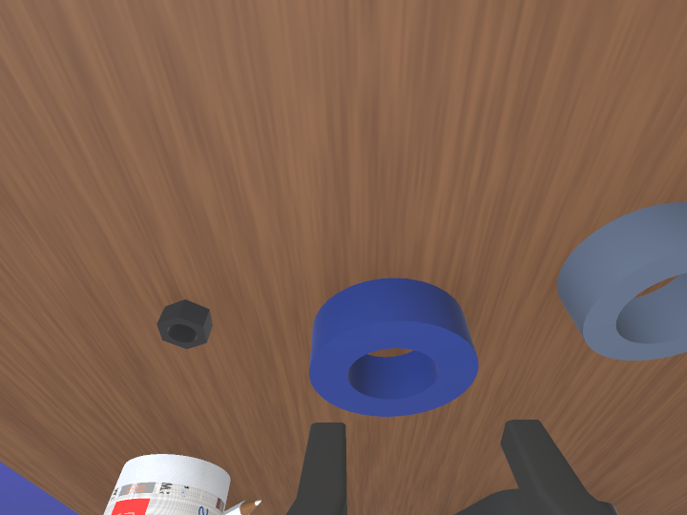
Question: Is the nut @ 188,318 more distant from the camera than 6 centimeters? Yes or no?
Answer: yes

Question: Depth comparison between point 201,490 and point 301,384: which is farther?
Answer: From the camera's viewpoint, the farther of point 201,490 and point 301,384 is point 201,490.

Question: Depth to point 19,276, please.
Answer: Along the camera's viewing axis, point 19,276 is 13.0 centimeters out.

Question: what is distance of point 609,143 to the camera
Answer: As far as I can tell, point 609,143 is 9.9 centimeters from the camera.

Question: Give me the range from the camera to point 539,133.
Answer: The camera sees point 539,133 at a depth of 9.7 centimeters.

